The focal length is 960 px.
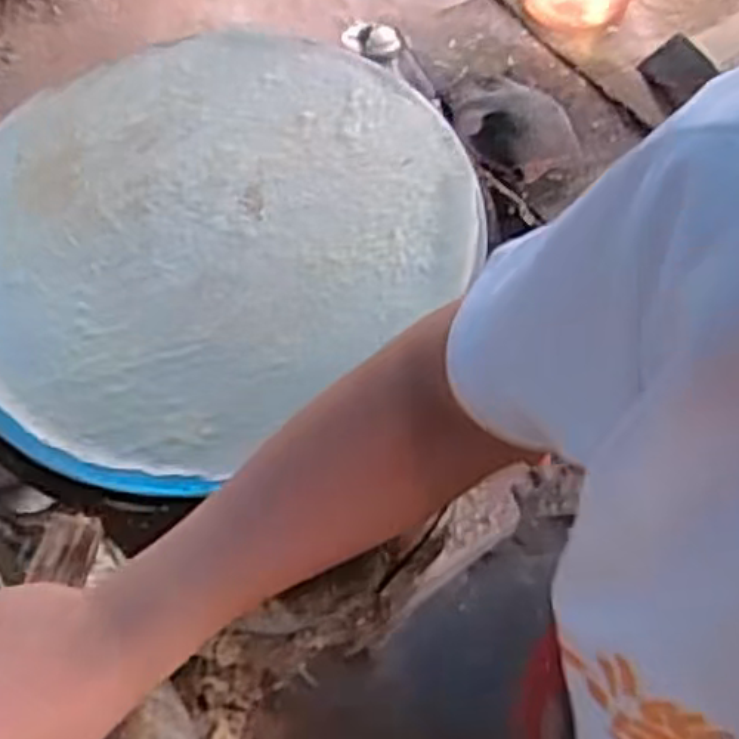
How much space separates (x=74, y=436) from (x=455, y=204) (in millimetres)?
295

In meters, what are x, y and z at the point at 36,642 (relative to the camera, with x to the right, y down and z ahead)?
(-0.147, 0.119, 0.439)

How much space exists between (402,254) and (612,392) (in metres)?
0.396

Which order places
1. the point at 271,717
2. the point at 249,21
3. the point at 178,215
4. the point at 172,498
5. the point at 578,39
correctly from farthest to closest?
the point at 249,21 → the point at 271,717 → the point at 578,39 → the point at 178,215 → the point at 172,498

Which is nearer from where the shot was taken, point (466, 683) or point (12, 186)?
point (12, 186)

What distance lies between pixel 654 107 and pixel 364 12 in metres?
1.306

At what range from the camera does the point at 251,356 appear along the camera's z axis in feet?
2.044

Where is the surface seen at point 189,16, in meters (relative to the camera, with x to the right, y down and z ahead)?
(-0.379, -0.749, 2.007)

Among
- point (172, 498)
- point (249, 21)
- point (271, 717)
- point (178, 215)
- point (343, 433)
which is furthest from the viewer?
point (249, 21)

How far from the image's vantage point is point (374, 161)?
2.253 feet

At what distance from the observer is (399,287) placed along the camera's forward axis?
0.640m

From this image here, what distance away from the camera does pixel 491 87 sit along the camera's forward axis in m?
0.838

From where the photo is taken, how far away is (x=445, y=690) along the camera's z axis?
1.422 m

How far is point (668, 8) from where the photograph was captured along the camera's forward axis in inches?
35.46

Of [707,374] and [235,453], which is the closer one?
[707,374]

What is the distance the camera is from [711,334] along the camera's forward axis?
0.235 meters

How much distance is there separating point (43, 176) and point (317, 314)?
0.234m

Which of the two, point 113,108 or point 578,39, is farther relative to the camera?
point 578,39

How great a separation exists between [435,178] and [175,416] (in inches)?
9.67

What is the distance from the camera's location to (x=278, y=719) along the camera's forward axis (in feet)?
4.317

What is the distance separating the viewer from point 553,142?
2.636 feet

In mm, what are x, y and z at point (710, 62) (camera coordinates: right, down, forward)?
(299, -270, 821)

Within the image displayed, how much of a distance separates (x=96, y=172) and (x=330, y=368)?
0.769ft
